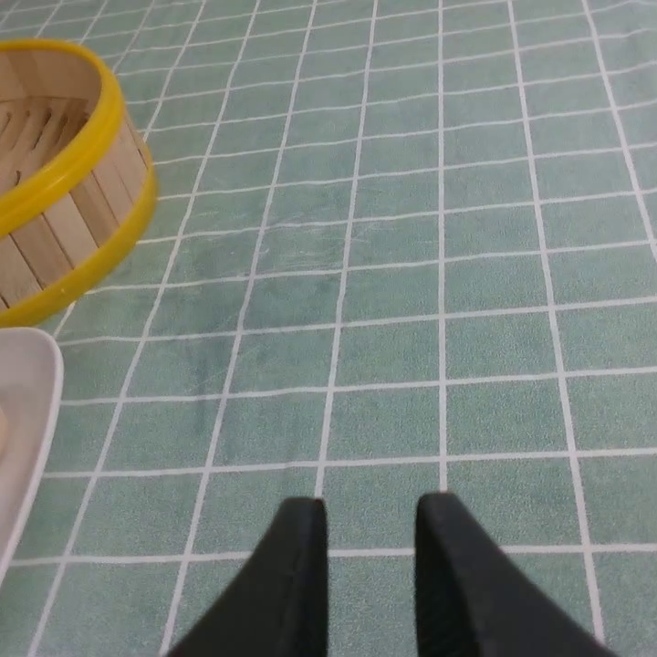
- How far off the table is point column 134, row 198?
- Its height is 18 millimeters.
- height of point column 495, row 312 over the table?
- Its height is 0 millimeters.
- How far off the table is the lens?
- The camera is at 264 millimeters.
